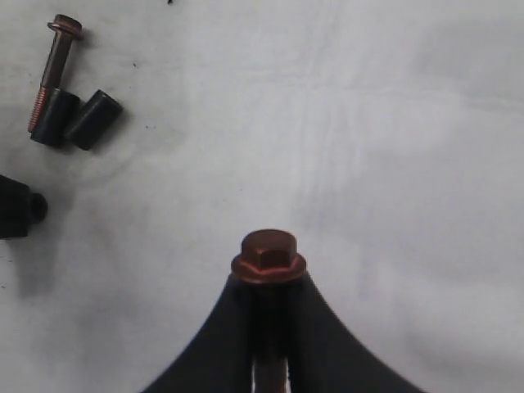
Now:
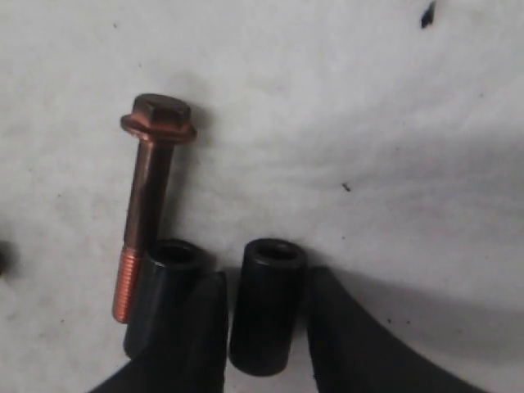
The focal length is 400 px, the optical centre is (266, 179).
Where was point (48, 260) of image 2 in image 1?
out of view
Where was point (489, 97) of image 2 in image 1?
[187, 25]
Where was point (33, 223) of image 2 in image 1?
out of view
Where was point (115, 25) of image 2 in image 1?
out of view
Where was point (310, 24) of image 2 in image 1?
out of view
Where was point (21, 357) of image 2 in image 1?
out of view
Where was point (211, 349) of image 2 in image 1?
on the gripper
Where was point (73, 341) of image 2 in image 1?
out of view
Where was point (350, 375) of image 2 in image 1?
on the gripper
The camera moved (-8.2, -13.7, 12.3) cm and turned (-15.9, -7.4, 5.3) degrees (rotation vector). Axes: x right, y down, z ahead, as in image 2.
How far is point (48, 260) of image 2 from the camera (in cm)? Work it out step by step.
Match in image 1: out of view, so can't triangulate
Depth ≈ 13.4 cm
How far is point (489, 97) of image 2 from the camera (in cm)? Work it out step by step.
Match in image 1: (187, 25)
Lens distortion: small
With the camera's turn undone = (187, 25) rotated by (15.9, 7.4, -5.3) degrees = (210, -109)
Parallax in x = 210 − 489 = -279 px
Pixels from centre = 210 − 266 = -56 px
Depth = (focal length × move right − pixels from centre × move ahead) / parallax = (400 × (-8.2) − (-56) × 12.3) / (-279) = (-3280 − (-688.8)) / (-279) = -2591.2 / (-279) = 9.3 cm
